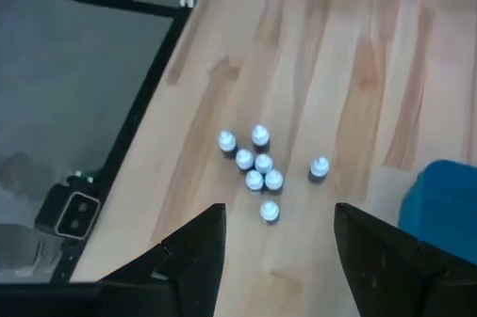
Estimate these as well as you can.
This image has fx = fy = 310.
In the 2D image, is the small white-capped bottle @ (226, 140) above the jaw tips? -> Yes.
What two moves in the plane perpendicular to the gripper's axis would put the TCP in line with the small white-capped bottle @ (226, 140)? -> Move 42 mm left and 27 mm down.
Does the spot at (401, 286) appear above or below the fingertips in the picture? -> The spot at (401, 286) appears below the fingertips in the picture.
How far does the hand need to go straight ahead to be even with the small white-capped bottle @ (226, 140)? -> 207 mm or so.
